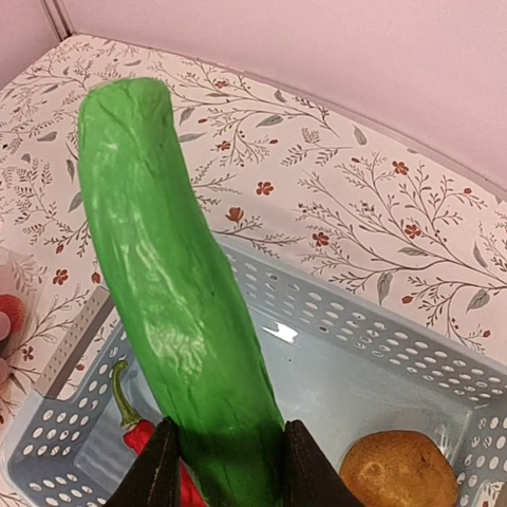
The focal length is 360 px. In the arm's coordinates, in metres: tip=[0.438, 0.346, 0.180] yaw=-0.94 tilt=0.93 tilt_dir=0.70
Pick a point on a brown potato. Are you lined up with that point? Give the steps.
Brown potato: pixel (392, 469)
Where the gripper would land, going straight down: (230, 435)
Error right in the image ~ 0.087 m
Error up in the image ~ -0.035 m
Image right, in the arm's axes = (cos(yaw), sin(yaw)) = (cos(-0.94), sin(-0.94)) = (0.590, -0.808)
Image up, in the arm's axes = (-sin(yaw), cos(yaw)) = (0.808, 0.590)
Move = error right * image right + error up * image up = 0.087 * (0.590, -0.808) + (-0.035) * (0.808, 0.590) = (0.023, -0.091) m
New position = tip + move = (0.438, 0.346) + (0.023, -0.091) = (0.461, 0.255) m
Distance to move = sqrt(0.023**2 + (-0.091)**2) = 0.094 m
Lined up (within 0.02 m)? 0.094 >= 0.02, so no
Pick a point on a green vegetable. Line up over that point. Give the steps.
Green vegetable: pixel (181, 306)
Where the gripper would land, going straight down: (230, 435)
Error right in the image ~ -0.008 m
Error up in the image ~ 0.029 m
Image right, in the arm's axes = (cos(yaw), sin(yaw)) = (cos(-0.94), sin(-0.94)) = (0.590, -0.808)
Image up, in the arm's axes = (-sin(yaw), cos(yaw)) = (0.808, 0.590)
Move = error right * image right + error up * image up = -0.008 * (0.590, -0.808) + 0.029 * (0.808, 0.590) = (0.019, 0.024) m
New position = tip + move = (0.438, 0.346) + (0.019, 0.024) = (0.457, 0.370) m
Distance to move = sqrt(0.019**2 + 0.024**2) = 0.031 m
Already lined up (within 0.02 m)? 0.031 >= 0.02, so no
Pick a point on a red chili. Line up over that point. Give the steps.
Red chili: pixel (138, 428)
Where the gripper would land, going straight down: (230, 435)
Error right in the image ~ -0.080 m
Error up in the image ~ 0.000 m
Image right, in the arm's axes = (cos(yaw), sin(yaw)) = (cos(-0.94), sin(-0.94)) = (0.590, -0.808)
Image up, in the arm's axes = (-sin(yaw), cos(yaw)) = (0.808, 0.590)
Move = error right * image right + error up * image up = -0.080 * (0.590, -0.808) + 0.000 * (0.808, 0.590) = (-0.047, 0.065) m
New position = tip + move = (0.438, 0.346) + (-0.047, 0.065) = (0.391, 0.411) m
Distance to move = sqrt((-0.047)**2 + 0.065**2) = 0.080 m
Already lined up (within 0.02 m)? 0.080 >= 0.02, so no
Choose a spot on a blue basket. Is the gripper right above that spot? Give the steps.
Blue basket: pixel (355, 370)
Where the gripper would land, going straight down: (230, 435)
Error right in the image ~ 0.080 m
Error up in the image ~ 0.038 m
Image right, in the arm's axes = (cos(yaw), sin(yaw)) = (cos(-0.94), sin(-0.94)) = (0.590, -0.808)
Image up, in the arm's axes = (-sin(yaw), cos(yaw)) = (0.808, 0.590)
Move = error right * image right + error up * image up = 0.080 * (0.590, -0.808) + 0.038 * (0.808, 0.590) = (0.078, -0.042) m
New position = tip + move = (0.438, 0.346) + (0.078, -0.042) = (0.516, 0.304) m
Distance to move = sqrt(0.078**2 + (-0.042)**2) = 0.089 m
Lined up (within 0.02 m)? 0.089 >= 0.02, so no
